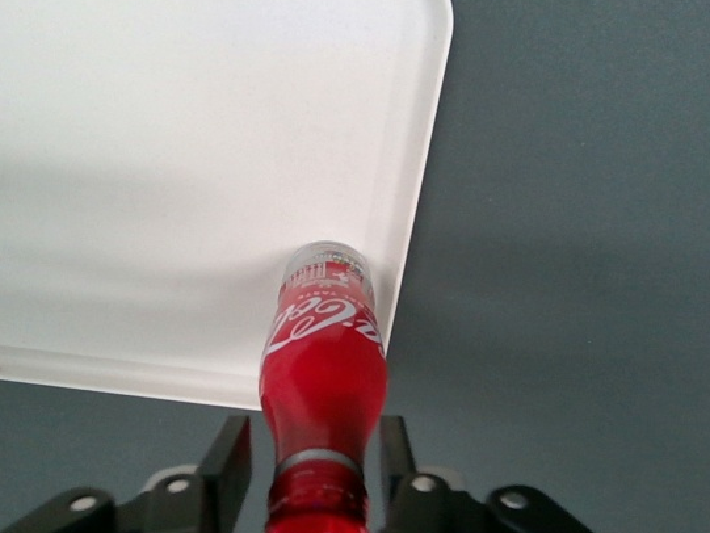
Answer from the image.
pixel x=458, y=16 to the pale pink tray at x=110, y=152 dist: 19.9 centimetres
the pale pink tray at x=110, y=152 z-depth: 27.2 centimetres
the coke bottle at x=322, y=389–pixel x=293, y=435 distance: 2.1 centimetres
spatial distance pixel x=118, y=340 to pixel x=435, y=43: 25.3 centimetres
spatial distance pixel x=301, y=524 to pixel x=591, y=427: 29.5 centimetres
depth separation the coke bottle at x=322, y=389 to pixel x=211, y=257: 12.7 centimetres
pixel x=301, y=524 depth: 12.7 centimetres
nearest pick (pixel x=458, y=16, pixel x=293, y=435): pixel x=293, y=435
